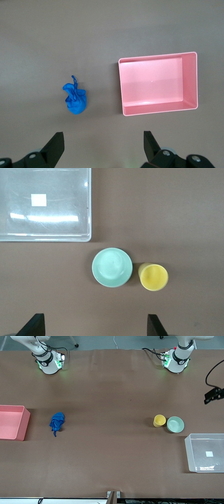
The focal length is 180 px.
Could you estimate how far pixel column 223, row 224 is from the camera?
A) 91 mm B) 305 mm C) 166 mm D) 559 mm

D

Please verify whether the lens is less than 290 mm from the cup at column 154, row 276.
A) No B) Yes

A

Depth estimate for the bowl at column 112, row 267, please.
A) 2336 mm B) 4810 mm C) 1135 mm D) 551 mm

D

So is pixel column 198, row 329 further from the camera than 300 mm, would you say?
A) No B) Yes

B

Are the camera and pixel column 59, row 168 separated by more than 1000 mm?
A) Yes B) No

B

